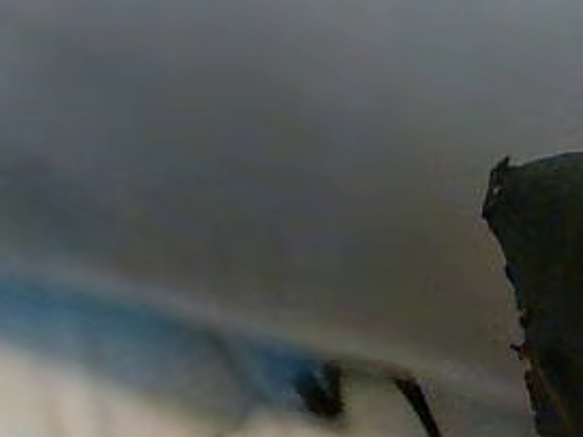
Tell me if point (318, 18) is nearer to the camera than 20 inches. Yes
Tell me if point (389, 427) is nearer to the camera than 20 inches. Yes
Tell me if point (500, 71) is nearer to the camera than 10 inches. Yes
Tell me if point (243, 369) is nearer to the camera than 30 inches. Yes
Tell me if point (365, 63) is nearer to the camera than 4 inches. No
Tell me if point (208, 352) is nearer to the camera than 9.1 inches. No
